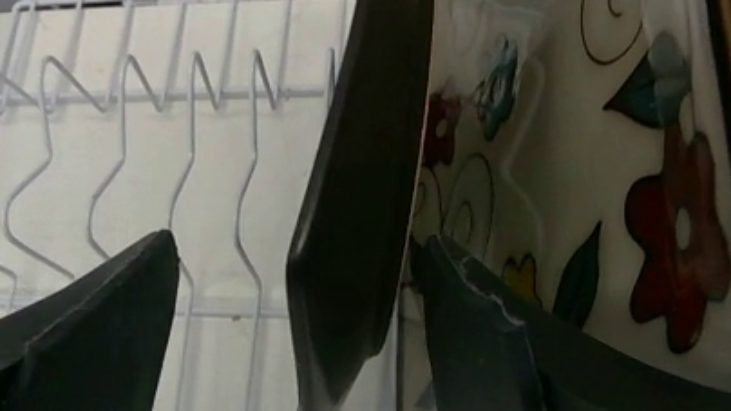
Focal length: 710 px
The dish rack at <76, 91> is how far from the camera? Write numbers in words.
Three hundred eighty millimetres.
Right or left: which way to slide the gripper toward the dish rack at <76, 91>?
Left.
Is the gripper's aim off the dark floral plate at <594, 162> by no more than 40 millimetres?
No.
